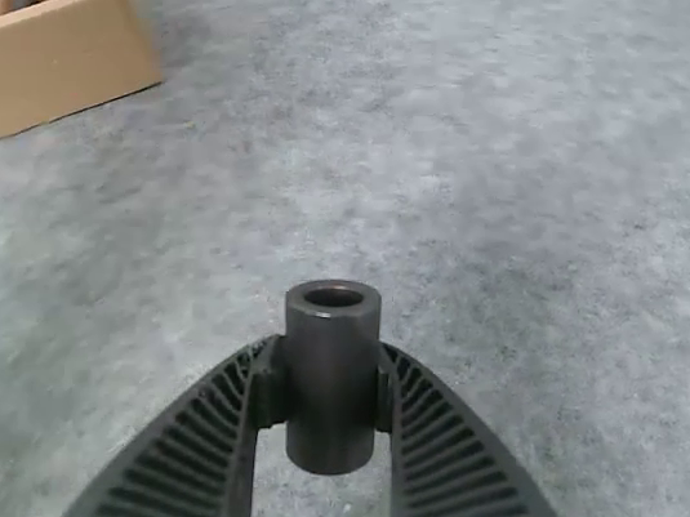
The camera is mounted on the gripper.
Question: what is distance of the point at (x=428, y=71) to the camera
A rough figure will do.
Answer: 0.33 meters

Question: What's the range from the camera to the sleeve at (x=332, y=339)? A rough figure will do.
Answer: 0.12 meters

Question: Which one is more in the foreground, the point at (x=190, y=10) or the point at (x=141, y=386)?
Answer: the point at (x=141, y=386)

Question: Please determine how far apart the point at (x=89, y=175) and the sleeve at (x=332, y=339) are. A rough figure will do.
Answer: 0.25 meters

